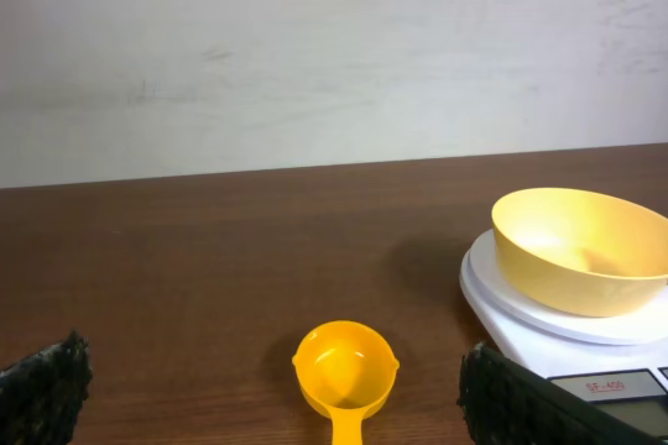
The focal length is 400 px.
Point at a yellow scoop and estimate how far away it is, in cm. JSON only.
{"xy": [345, 362], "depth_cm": 28.6}
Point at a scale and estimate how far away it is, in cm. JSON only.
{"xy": [606, 357], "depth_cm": 26.4}
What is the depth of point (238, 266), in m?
0.412
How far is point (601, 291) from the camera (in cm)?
25.2
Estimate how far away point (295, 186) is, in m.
0.567
